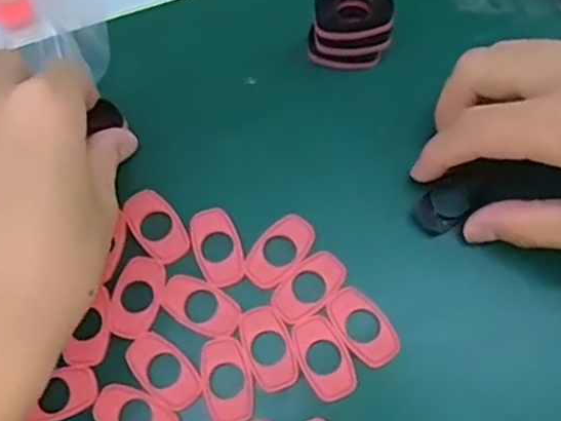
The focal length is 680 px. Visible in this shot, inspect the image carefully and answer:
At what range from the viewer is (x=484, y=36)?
0.997 feet

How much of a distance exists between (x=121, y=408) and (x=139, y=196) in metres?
0.084

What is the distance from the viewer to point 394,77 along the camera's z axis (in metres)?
0.296

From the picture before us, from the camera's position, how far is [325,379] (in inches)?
9.93

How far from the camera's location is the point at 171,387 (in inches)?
10.04

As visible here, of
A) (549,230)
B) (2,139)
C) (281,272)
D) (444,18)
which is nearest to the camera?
(2,139)

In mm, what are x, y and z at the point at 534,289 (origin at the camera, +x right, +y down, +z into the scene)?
(106, 33, 278)

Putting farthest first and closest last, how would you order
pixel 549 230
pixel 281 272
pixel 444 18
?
pixel 444 18
pixel 281 272
pixel 549 230

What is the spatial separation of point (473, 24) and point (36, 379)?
0.768 ft

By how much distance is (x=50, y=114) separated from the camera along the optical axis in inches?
8.42

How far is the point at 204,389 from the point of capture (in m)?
0.254

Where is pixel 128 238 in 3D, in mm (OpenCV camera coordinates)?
(-62, 12, 275)

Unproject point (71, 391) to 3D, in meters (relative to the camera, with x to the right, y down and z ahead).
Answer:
(-0.079, 0.068, 0.255)

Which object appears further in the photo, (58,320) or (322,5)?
(322,5)

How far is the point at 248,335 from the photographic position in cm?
25.8

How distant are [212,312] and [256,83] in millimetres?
103

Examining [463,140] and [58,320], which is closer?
[58,320]

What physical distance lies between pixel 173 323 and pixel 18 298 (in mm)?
76

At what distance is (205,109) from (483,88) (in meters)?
0.118

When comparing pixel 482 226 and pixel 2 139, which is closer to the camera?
pixel 2 139

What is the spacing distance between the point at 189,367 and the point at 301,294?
0.051 metres

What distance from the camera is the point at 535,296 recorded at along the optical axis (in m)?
0.279

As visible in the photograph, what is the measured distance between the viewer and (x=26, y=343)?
0.641ft
